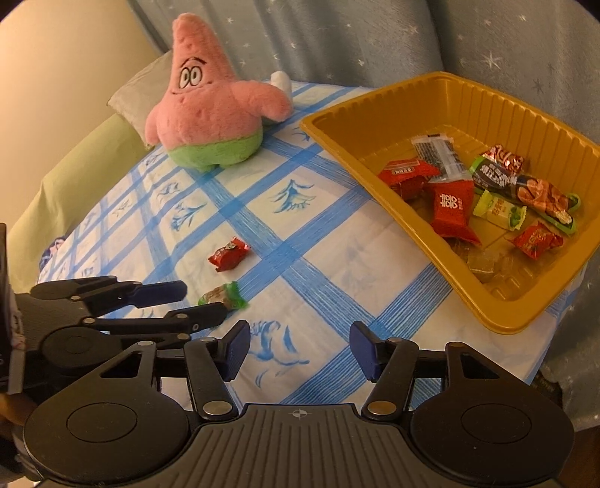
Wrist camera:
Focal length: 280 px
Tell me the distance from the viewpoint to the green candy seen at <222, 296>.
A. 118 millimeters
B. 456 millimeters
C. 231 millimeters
C.
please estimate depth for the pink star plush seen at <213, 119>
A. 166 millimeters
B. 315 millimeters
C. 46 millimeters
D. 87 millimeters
B.
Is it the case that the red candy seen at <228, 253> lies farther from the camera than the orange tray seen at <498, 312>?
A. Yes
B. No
A.
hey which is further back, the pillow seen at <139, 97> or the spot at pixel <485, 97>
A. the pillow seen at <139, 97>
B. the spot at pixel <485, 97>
A.
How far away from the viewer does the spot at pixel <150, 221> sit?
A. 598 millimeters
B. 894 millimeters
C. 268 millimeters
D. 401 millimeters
D.
